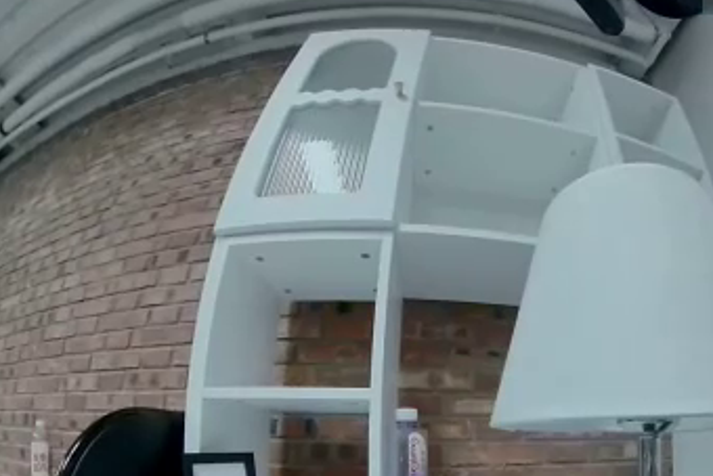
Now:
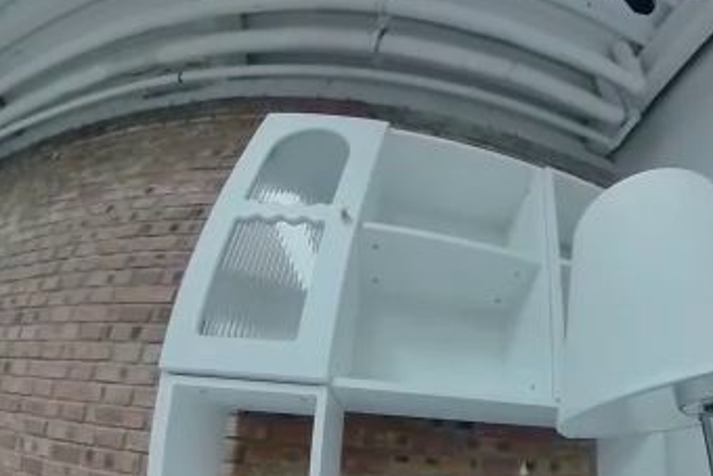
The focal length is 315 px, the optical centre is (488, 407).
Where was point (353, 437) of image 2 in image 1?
[411, 330]
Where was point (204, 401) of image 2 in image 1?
[259, 273]
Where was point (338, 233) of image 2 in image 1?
[395, 108]
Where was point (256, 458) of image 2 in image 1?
[310, 357]
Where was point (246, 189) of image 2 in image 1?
[297, 89]
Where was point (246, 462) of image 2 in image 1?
[299, 362]
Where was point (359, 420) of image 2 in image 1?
[417, 310]
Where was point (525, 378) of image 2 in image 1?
hidden
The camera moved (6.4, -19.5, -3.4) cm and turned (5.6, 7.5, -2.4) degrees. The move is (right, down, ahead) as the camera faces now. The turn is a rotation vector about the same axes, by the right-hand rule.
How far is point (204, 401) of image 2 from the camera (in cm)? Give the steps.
Match in image 1: (259, 273)
Lens distortion: too large to triangulate
Depth by eye ≈ 47.6 cm
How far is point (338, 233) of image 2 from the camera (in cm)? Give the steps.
Match in image 1: (395, 108)
Lens distortion: too large to triangulate
Depth by eye ≈ 49.7 cm
